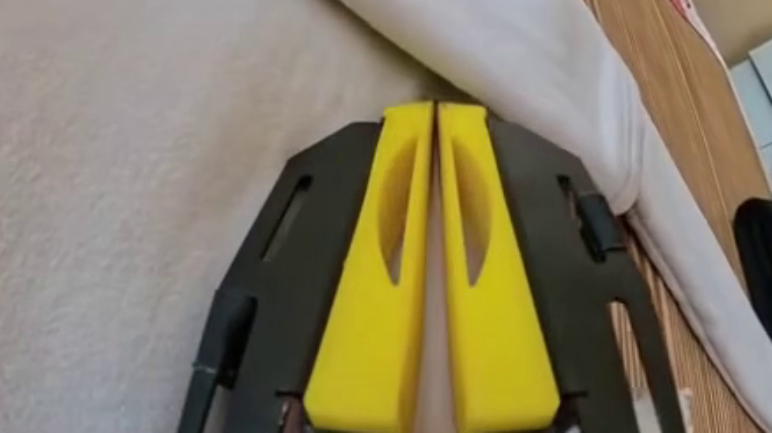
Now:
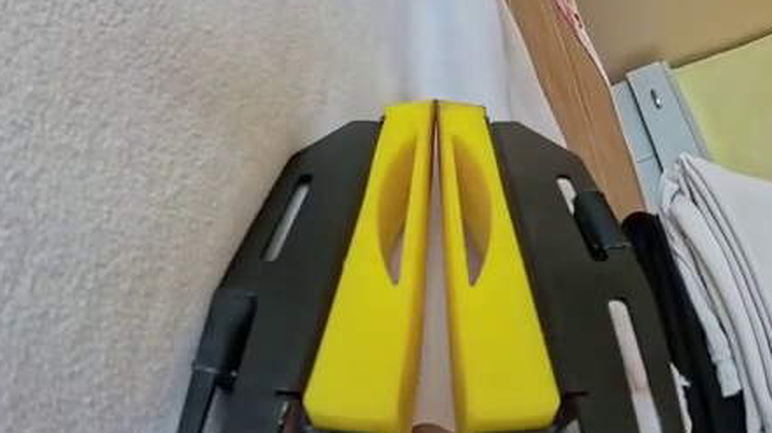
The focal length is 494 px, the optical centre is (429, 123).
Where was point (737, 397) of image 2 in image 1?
out of view
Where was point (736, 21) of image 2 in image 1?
out of view
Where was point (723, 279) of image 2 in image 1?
out of view
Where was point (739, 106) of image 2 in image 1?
out of view
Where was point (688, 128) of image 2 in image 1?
out of view
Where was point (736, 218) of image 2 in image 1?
out of view
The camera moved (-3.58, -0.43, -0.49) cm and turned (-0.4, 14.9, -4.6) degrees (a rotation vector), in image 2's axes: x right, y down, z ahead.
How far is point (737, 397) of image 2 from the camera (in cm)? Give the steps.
Same point in image 1: out of view, so can't triangulate
Depth: about 42.0 cm
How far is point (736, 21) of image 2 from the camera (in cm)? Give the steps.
Same point in image 1: out of view, so can't triangulate
Depth: about 197.1 cm
